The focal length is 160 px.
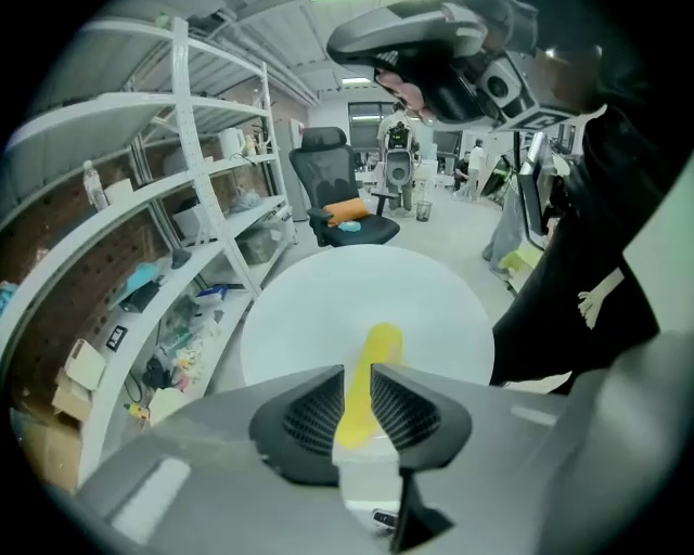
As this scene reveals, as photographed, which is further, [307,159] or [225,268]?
[225,268]

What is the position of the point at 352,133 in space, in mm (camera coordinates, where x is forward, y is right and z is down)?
(3514, 18, -3960)

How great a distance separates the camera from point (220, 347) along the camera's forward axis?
29.18 inches

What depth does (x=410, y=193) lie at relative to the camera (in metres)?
2.210

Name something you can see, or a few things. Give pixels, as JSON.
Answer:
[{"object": "corn cob", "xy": [381, 345]}]

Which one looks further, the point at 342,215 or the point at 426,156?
the point at 426,156

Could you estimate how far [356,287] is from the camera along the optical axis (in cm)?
37.4

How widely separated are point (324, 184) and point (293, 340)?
1137 mm

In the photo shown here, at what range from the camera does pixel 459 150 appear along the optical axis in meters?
3.529

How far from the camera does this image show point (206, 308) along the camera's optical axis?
0.918 metres

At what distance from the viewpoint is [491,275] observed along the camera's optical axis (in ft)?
4.361

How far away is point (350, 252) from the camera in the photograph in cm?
47.4

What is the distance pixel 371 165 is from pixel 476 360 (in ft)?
18.977

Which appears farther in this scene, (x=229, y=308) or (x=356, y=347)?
(x=229, y=308)

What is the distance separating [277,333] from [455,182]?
4.843 metres

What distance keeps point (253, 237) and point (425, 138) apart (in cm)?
505.0

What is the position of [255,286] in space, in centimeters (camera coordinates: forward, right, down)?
(110.4, -71.2, 3.9)

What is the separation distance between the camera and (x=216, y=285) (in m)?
1.128
